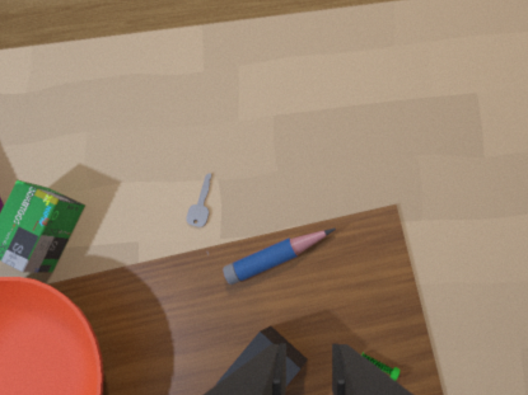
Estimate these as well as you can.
How far off is the key located at column 200, row 207 from whoever took this picture? Use a full sentence.
Along the camera's viewing axis, the key located at column 200, row 207 is 43.7 cm out.
What vertical offset, in the gripper frame, lies between the key located at column 200, row 207 and the gripper's approach axis? Use a full sentence.
In gripper coordinates, the vertical delta from the gripper's pointing axis to the key located at column 200, row 207 is 3.0 cm up.
Please report the up or down distance, in the wrist camera image, between the gripper's pointing line and the box located at column 33, row 227. Use a full sentence.
The end-effector-frame vertical offset from the gripper line to the box located at column 33, row 227 comes out to 1.5 cm up.
am i left of the key located at column 200, row 207
Write 1 for yes and 0 for no.
0
